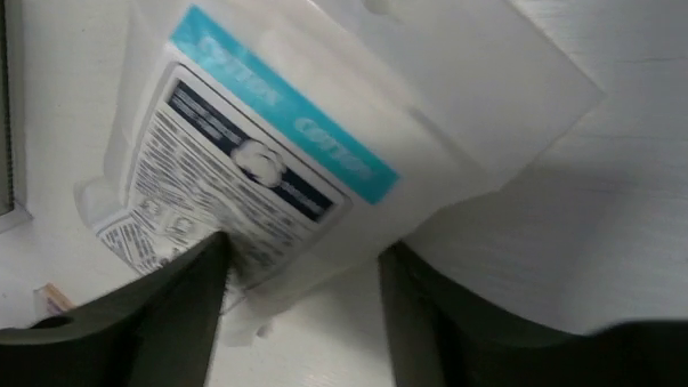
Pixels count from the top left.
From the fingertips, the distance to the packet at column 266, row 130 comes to 5.2 cm.
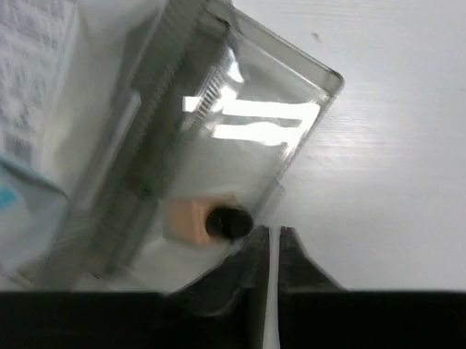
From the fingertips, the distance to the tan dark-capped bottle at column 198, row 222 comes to 9.4 cm.
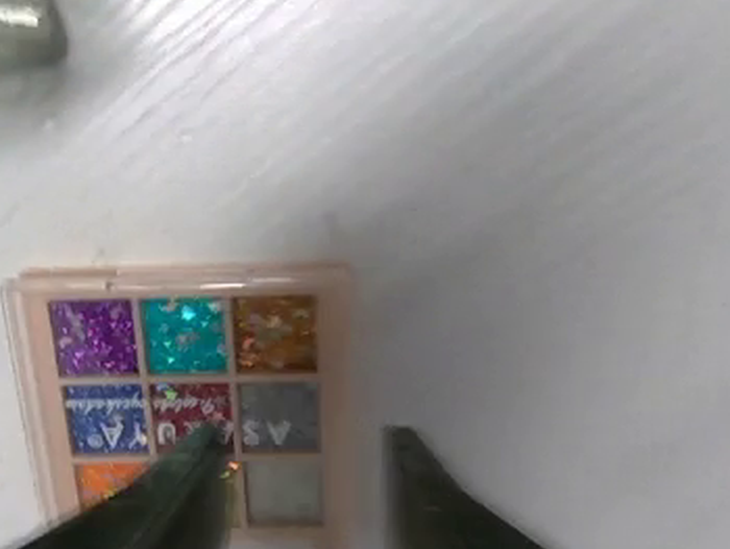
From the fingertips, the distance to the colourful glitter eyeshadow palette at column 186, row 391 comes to 4.3 cm.
